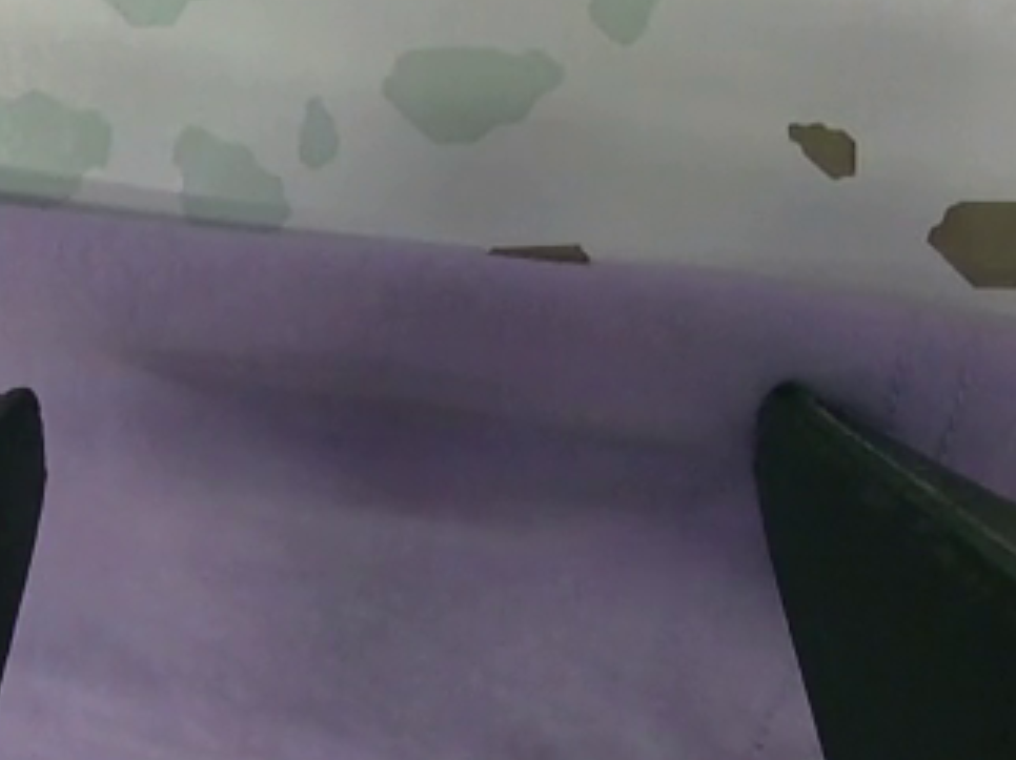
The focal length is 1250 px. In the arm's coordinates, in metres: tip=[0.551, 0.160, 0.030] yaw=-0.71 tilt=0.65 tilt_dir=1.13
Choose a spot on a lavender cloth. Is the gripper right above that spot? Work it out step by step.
Lavender cloth: at (402, 701)
Where the gripper would land: (416, 389)
Error right in the image ≈ -0.003 m
Error up in the image ≈ -0.049 m
Image right, in the arm's axes = (cos(yaw), sin(yaw)) = (cos(-0.71), sin(-0.71)) = (0.758, -0.652)
Image up, in the arm's axes = (-sin(yaw), cos(yaw)) = (0.652, 0.758)
Move = error right × image right + error up × image up = -0.003 × (0.758, -0.652) + (-0.049) × (0.652, 0.758) = (-0.034, -0.035) m
Goal = tip + move = (0.551, 0.160) + (-0.034, -0.035) = (0.517, 0.125) m
Distance to move = √((-0.034)² + (-0.035)²) = 0.049 m
Lined up (within 0.02 m)? 0.049 ≥ 0.02, so no
